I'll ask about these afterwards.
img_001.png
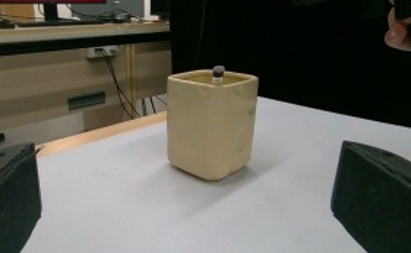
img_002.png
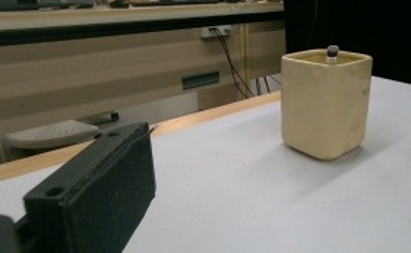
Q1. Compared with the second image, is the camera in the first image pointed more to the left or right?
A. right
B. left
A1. A.

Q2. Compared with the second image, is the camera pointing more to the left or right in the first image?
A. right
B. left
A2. A.

